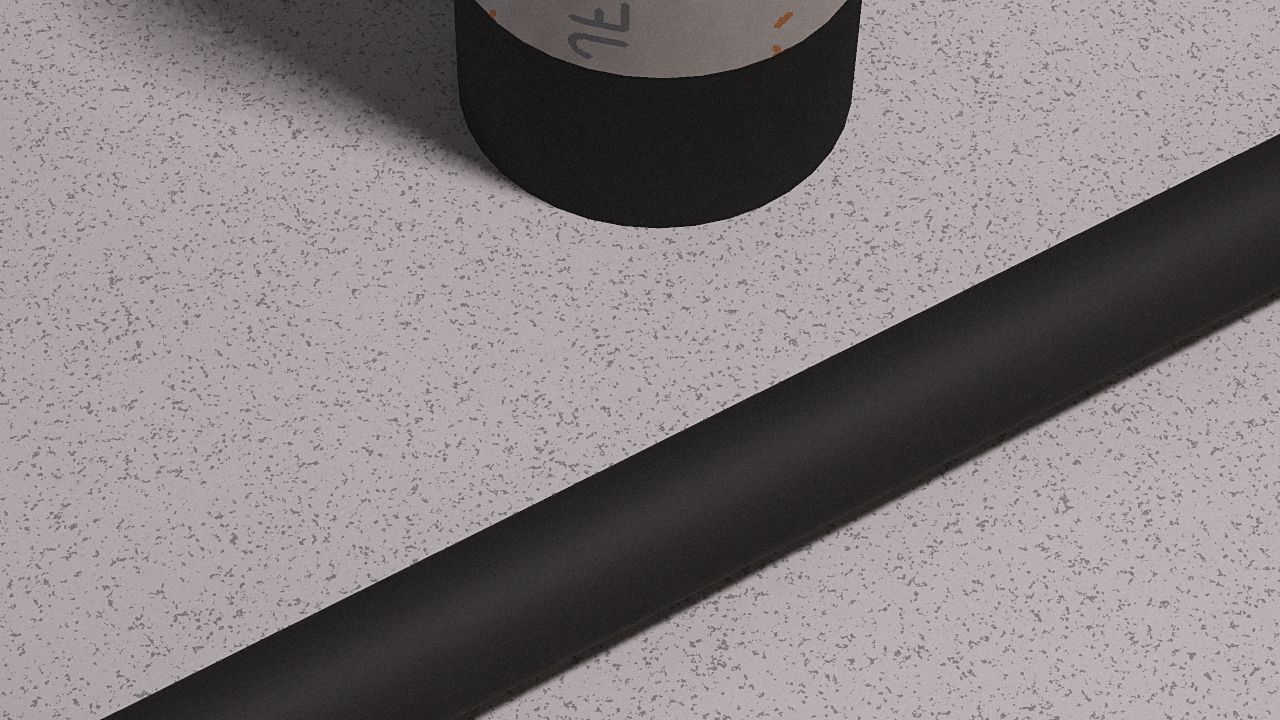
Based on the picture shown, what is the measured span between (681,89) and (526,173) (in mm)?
43

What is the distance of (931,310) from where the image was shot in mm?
488

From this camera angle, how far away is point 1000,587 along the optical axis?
481mm

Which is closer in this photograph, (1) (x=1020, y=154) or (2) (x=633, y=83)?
(2) (x=633, y=83)

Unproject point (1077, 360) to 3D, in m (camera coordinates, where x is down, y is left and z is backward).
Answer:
(0.000, -0.074, -0.487)

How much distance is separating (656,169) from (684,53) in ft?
0.098

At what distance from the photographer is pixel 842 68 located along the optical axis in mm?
526

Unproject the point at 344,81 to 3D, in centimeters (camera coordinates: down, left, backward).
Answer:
(-5.3, 5.7, -55.1)

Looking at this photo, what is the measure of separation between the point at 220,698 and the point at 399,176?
0.436 feet

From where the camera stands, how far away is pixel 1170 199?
50.3 centimetres

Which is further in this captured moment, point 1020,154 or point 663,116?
point 1020,154

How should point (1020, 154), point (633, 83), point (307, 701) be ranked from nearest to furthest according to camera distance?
point (307, 701)
point (633, 83)
point (1020, 154)

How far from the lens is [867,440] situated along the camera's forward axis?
1.548ft

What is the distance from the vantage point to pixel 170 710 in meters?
0.435

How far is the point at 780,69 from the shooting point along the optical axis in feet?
1.658

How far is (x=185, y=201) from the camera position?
531 mm

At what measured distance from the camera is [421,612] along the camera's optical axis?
44.6 cm

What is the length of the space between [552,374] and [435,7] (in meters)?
0.094

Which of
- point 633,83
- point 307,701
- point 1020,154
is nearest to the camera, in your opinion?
point 307,701

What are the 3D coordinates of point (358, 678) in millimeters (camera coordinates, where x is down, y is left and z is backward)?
(49, 43, -440)

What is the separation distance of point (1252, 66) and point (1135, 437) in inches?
3.76

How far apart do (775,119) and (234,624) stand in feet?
0.435
